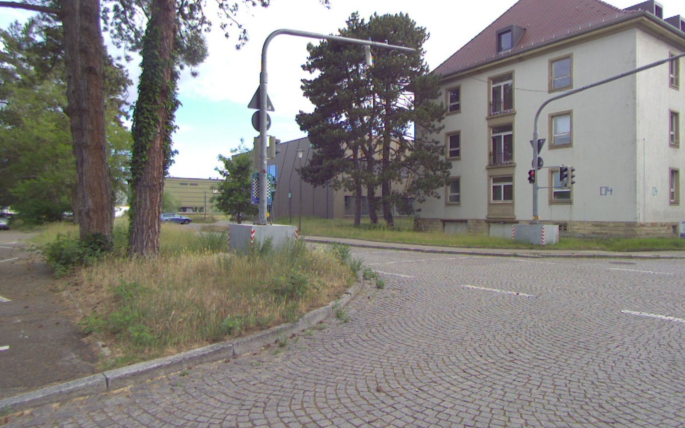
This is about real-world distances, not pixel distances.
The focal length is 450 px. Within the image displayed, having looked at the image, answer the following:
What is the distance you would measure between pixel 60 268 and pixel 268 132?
609 cm

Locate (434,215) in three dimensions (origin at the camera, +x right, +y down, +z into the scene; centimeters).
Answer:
(747, 9, 3775)

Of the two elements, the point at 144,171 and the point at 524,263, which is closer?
the point at 144,171

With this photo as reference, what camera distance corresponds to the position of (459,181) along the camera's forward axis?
3576 cm

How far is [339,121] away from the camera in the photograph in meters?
36.5

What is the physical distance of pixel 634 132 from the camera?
87.8ft

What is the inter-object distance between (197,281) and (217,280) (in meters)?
0.37

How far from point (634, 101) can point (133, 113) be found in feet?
90.5

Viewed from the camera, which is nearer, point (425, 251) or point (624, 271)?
point (624, 271)

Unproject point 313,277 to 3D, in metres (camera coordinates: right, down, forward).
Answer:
(-0.56, 1.16, 8.53)

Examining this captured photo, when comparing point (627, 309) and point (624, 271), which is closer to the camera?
point (627, 309)

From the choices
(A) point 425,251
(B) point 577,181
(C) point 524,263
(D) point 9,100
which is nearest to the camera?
(C) point 524,263

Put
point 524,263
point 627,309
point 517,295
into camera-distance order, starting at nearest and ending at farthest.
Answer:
point 627,309
point 517,295
point 524,263

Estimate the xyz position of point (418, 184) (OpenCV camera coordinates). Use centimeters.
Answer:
(516, -195, 3154)

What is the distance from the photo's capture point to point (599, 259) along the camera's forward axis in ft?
49.5

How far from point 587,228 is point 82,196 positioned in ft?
91.2

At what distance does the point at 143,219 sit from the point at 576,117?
2746cm

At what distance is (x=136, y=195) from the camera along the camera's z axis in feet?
32.1

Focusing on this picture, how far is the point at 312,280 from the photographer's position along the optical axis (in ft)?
25.7

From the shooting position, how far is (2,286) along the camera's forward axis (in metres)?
7.31

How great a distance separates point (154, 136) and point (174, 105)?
0.93m

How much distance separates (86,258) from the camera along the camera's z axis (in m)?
8.36

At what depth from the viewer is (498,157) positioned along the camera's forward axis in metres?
35.3
